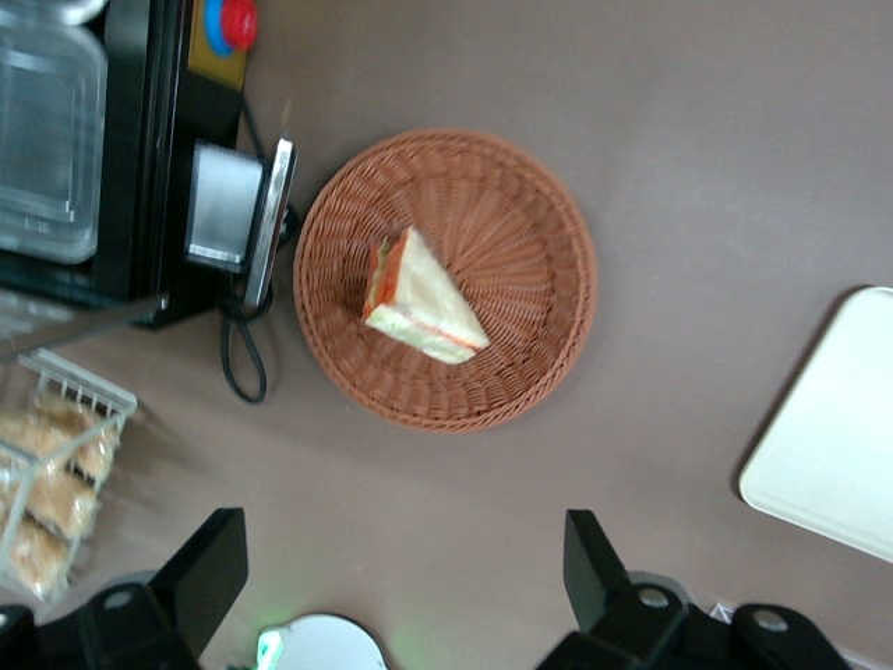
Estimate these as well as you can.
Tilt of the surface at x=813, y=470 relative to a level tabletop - 0 degrees
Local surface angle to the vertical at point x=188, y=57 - 1 degree
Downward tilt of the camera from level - 75 degrees
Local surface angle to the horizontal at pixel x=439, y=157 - 57 degrees
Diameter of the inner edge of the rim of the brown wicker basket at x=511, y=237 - 273 mm
